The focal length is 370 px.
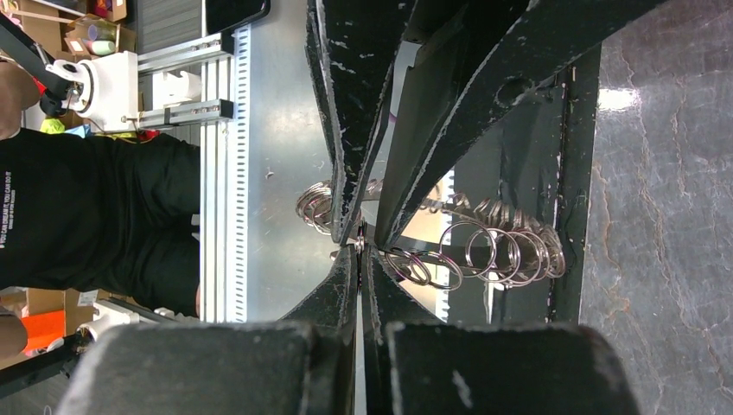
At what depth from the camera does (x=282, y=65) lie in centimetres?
57.9

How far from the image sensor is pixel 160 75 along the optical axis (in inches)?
28.91

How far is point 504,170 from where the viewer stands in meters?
0.421

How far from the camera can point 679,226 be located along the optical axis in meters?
0.346

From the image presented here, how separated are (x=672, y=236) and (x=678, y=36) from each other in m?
0.185

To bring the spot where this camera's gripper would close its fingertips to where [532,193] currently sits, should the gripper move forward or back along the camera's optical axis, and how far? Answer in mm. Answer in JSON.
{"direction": "forward", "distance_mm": 258}

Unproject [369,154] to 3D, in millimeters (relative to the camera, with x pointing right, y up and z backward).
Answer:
(1, 15, -106)

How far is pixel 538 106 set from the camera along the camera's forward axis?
1.316 feet

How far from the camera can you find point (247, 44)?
61.5 cm

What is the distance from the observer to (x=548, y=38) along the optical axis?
2.79 inches

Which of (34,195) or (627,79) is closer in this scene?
(627,79)

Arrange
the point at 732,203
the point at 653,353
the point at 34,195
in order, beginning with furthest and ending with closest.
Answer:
the point at 34,195 > the point at 653,353 > the point at 732,203

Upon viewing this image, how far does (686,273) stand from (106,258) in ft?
3.341

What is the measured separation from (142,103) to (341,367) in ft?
2.856

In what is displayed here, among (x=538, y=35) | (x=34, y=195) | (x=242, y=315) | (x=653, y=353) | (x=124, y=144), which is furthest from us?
(x=124, y=144)

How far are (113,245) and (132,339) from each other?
973 mm

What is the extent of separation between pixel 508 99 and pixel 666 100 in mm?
368

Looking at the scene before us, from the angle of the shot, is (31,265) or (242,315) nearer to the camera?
(242,315)

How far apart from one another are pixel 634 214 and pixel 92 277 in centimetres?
106.7

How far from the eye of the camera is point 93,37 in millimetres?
2165

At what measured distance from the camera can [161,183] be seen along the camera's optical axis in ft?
2.645

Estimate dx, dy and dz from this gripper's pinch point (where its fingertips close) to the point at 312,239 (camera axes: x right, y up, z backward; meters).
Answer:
(-0.077, -0.029, -0.415)

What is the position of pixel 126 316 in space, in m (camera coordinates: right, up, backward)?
(-0.501, -0.228, -0.776)

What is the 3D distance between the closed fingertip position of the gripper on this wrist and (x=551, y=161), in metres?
0.327

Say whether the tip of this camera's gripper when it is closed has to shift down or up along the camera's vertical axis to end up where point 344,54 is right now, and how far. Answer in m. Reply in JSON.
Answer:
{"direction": "up", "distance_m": 0.050}

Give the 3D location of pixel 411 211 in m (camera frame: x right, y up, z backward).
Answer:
(0.015, -0.001, -0.123)
